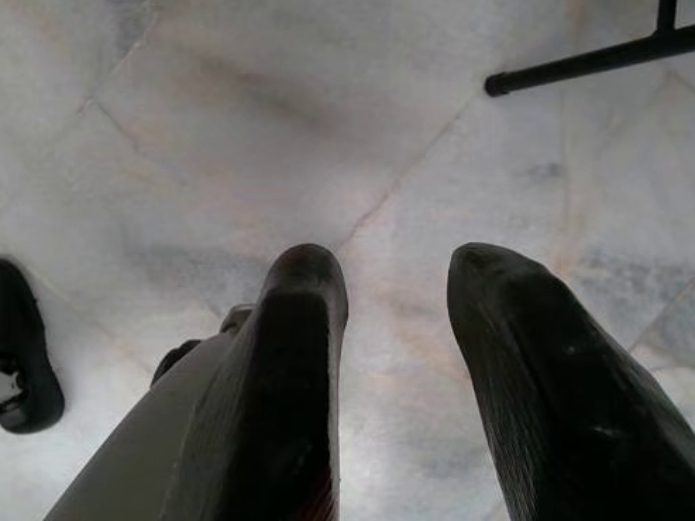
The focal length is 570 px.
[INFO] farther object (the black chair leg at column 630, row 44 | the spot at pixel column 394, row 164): the spot at pixel column 394, row 164
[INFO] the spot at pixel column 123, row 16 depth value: 618mm
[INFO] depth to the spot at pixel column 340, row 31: 624mm
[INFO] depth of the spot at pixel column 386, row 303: 647mm
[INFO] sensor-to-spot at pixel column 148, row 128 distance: 627mm
